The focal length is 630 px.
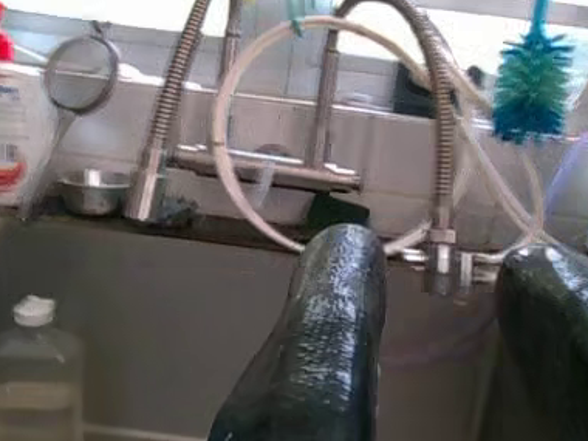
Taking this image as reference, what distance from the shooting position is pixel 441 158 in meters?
0.460

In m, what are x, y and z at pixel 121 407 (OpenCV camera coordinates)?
(-0.171, 0.188, 0.642)

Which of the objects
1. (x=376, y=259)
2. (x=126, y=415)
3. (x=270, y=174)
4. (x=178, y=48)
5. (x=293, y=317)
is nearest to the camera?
(x=293, y=317)

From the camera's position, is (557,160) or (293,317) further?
(557,160)

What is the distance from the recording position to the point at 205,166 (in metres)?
0.590

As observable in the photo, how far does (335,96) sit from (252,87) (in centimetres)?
8.3

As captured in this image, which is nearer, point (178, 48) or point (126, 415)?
point (178, 48)

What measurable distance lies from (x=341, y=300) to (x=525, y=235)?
0.446 meters

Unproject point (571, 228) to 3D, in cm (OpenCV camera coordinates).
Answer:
(27.1, 0.7, 58.8)

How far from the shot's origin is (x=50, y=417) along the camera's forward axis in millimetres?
585

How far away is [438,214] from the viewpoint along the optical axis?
0.461 metres

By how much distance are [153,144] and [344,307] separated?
374mm

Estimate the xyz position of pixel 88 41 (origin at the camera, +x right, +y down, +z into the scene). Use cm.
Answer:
(-19.6, -17.3, 63.0)

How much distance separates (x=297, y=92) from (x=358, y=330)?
57.4 cm

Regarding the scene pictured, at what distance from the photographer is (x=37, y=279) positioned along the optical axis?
24.37 inches

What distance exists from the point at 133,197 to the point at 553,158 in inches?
15.44

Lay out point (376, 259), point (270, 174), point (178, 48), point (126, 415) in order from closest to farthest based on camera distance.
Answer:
point (376, 259) → point (178, 48) → point (270, 174) → point (126, 415)

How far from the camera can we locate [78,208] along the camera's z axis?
60.8 cm

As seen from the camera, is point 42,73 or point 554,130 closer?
point 554,130

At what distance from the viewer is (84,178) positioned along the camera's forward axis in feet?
2.102

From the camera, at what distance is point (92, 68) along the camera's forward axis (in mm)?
624

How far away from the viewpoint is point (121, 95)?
0.639 metres

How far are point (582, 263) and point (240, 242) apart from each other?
515 millimetres
